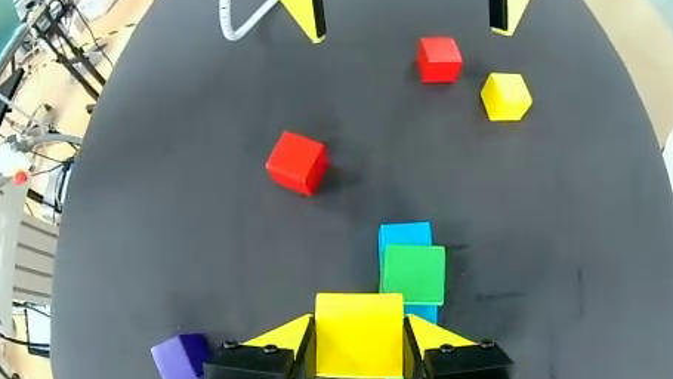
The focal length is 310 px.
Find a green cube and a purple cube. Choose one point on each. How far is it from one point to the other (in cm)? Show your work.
Green cube: at (411, 268), depth ≈ 14.9 cm
Purple cube: at (181, 356), depth ≈ 15.3 cm
Offset in the image plane ≈ 15.2 cm
Depth offset = 15.3 − 14.9 = 0.4 cm
Distance = √(offset in the image plane² + depth offset²) = √(15.2² + 0.4²) = 15.2 cm
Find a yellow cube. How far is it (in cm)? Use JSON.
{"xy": [506, 98], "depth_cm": 22.2}
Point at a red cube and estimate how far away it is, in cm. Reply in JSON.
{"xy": [438, 56], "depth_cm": 23.3}
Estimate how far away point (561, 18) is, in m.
0.308
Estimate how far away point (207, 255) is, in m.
0.205
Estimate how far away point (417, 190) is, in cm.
22.5
